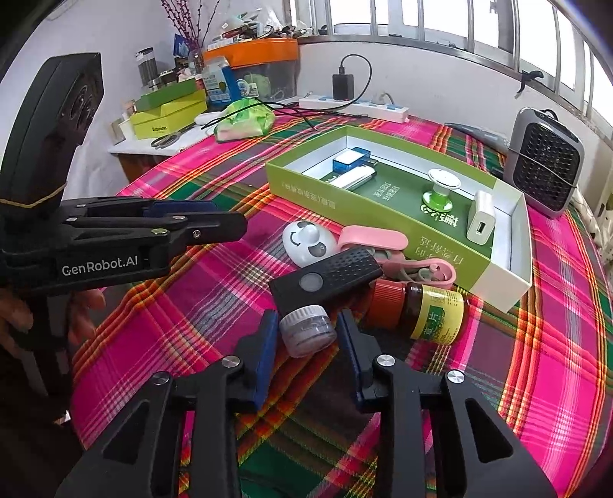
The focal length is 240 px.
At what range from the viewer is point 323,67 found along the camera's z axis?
0.571 m

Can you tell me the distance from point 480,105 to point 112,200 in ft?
2.491

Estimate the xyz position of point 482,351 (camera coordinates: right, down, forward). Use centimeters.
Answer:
(11.4, 6.1, 11.1)

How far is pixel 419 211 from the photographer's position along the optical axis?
20.0cm

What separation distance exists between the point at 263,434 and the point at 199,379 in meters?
0.055

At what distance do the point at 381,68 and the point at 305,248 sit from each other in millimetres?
668

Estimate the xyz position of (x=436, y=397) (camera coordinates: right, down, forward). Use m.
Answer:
(0.045, 0.049, 0.061)

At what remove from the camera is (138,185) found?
304 millimetres

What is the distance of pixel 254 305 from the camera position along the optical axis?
15.0cm

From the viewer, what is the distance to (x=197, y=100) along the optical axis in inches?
19.65

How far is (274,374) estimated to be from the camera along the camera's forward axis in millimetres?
119

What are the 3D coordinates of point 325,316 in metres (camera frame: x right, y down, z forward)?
(0.010, 0.031, 0.118)

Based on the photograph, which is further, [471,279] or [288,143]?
[288,143]

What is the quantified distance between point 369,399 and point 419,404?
1.7 centimetres

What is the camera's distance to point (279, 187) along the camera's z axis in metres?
0.217

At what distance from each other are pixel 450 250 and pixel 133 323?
0.234 meters

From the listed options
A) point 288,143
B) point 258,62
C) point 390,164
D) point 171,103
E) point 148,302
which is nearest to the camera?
point 148,302

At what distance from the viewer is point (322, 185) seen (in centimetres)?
17.9

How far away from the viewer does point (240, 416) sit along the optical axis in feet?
0.333

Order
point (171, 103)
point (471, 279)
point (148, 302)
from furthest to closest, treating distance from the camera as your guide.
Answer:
point (171, 103) → point (148, 302) → point (471, 279)

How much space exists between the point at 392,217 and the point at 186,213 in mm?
130

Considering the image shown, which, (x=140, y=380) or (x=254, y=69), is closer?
(x=140, y=380)
